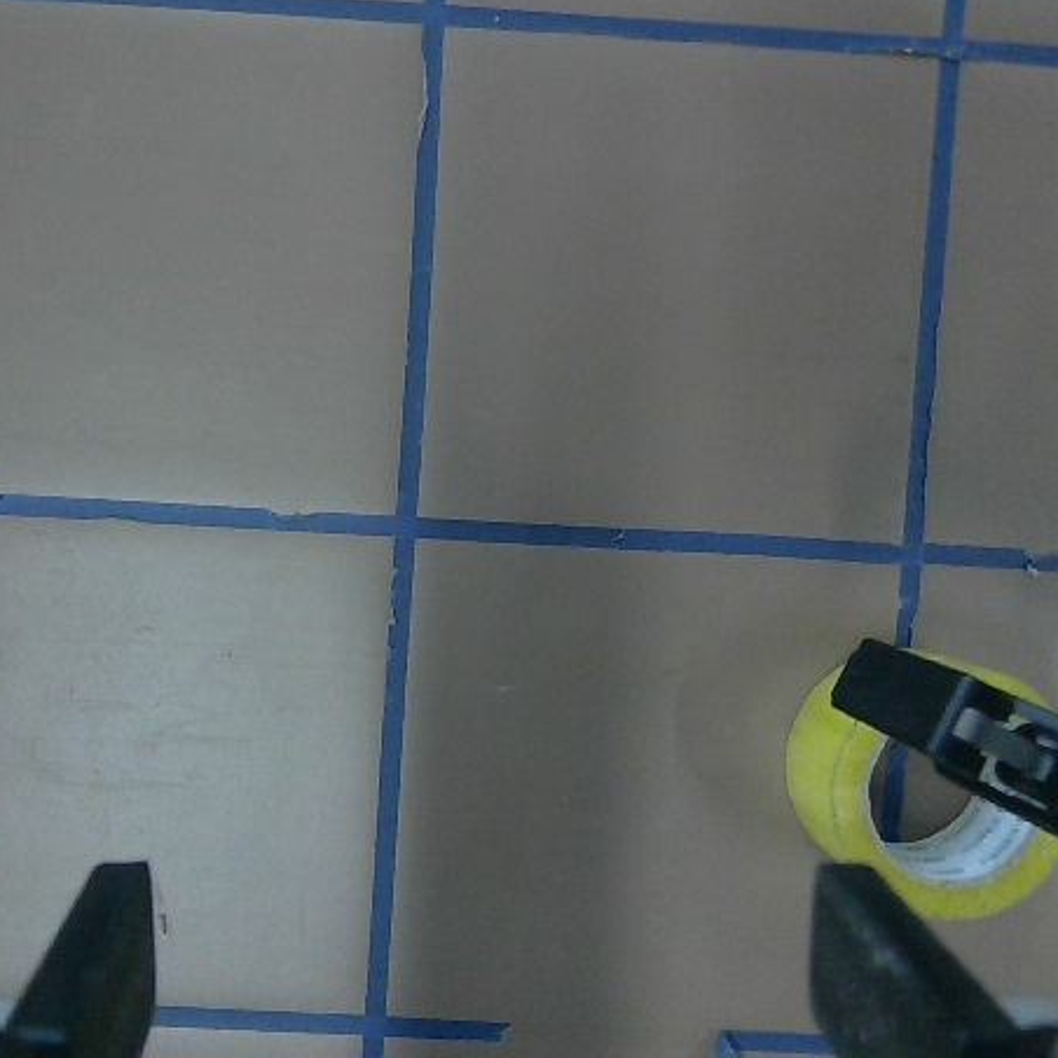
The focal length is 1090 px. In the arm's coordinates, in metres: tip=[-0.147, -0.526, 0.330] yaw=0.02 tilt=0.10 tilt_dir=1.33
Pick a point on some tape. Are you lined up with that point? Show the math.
Tape: at (988, 857)
Where the gripper would land: (403, 614)
Offset right in the picture ≈ 0.258 m
Offset up in the picture ≈ -0.110 m
Picture right, in the arm's axes = (cos(yaw), sin(yaw)) = (cos(0.02), sin(0.02)) = (1.000, 0.020)
Picture up, in the arm's axes = (-sin(yaw), cos(yaw)) = (-0.020, 1.000)
Move = offset right × picture right + offset up × picture up = 0.258 × (1.000, 0.020) + (-0.110) × (-0.020, 1.000) = (0.260, -0.105) m
Target = tip + move = (-0.147, -0.526) + (0.260, -0.105) = (0.113, -0.631) m
Length of the move = √(0.260² + (-0.105)²) = 0.280 m
Lined up (within 0.02 m)? 0.280 ≥ 0.02, so no
